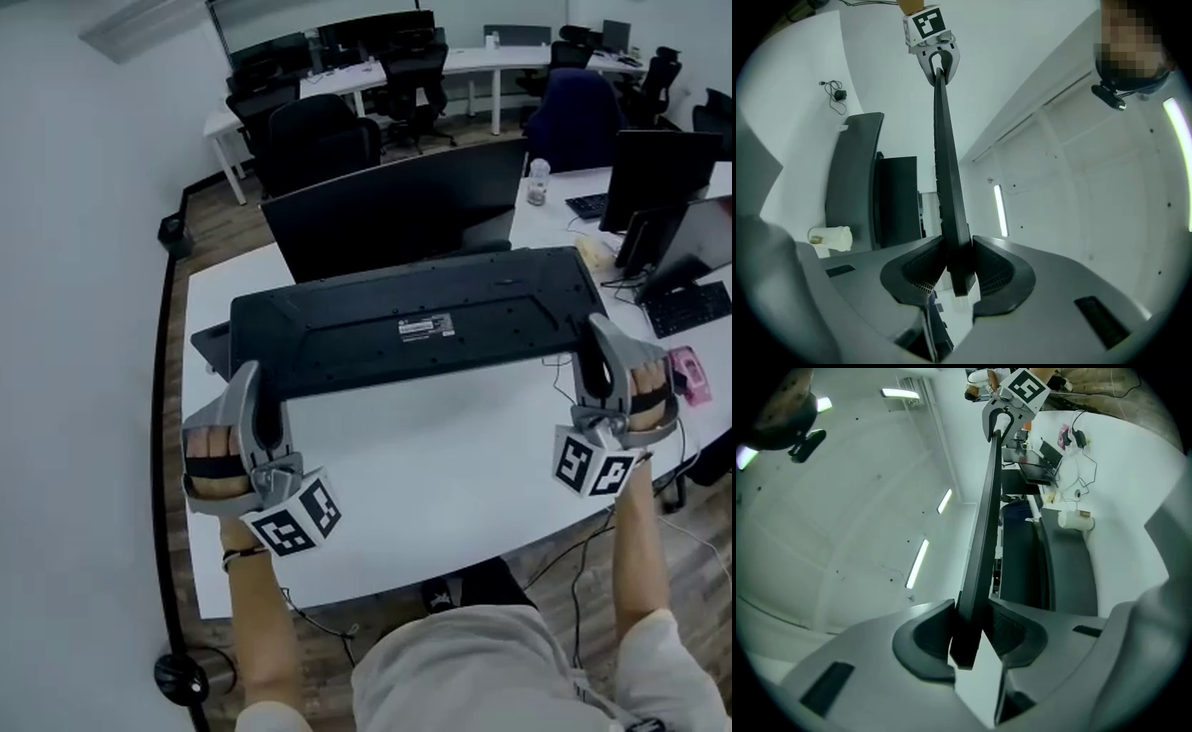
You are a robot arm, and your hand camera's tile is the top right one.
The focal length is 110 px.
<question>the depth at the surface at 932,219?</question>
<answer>Depth: 356.9 cm.</answer>
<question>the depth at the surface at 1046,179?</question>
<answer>Depth: 200.4 cm.</answer>
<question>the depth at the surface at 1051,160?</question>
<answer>Depth: 186.3 cm.</answer>
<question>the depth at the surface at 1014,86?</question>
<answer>Depth: 119.8 cm.</answer>
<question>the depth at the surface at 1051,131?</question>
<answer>Depth: 177.0 cm.</answer>
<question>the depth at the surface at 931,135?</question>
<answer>Depth: 201.8 cm.</answer>
